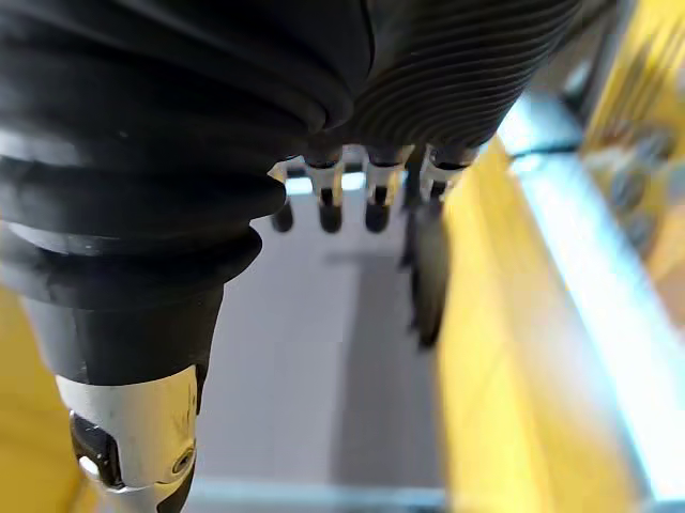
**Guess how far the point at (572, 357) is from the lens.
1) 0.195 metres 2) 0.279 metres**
2

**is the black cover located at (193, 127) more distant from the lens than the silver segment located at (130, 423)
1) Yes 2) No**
2

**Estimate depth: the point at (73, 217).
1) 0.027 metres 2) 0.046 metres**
2

